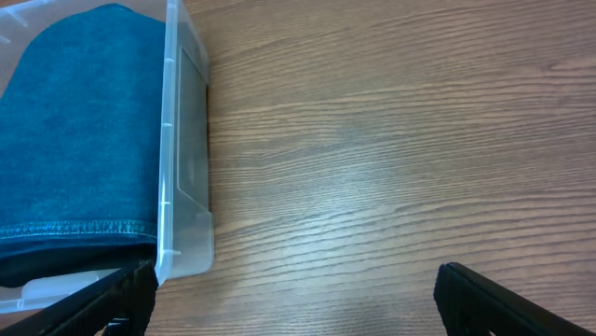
1. What is the current distance between the fingertips and the blue cloth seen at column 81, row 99 in inches?
14.2
